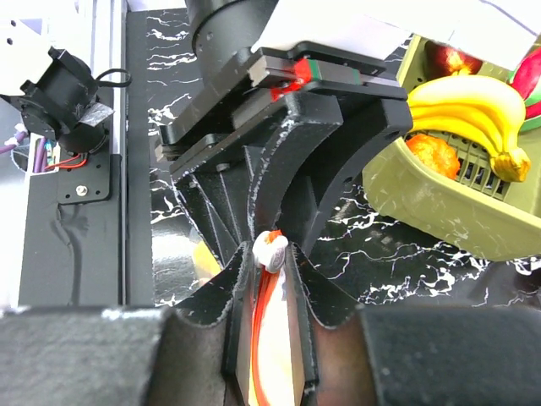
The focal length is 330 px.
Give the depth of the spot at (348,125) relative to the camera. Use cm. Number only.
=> 13.8
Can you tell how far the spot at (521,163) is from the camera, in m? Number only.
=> 0.409
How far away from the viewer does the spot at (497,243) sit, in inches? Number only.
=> 14.3
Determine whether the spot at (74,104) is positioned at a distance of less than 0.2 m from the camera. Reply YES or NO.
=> NO
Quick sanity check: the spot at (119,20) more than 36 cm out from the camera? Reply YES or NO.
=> YES
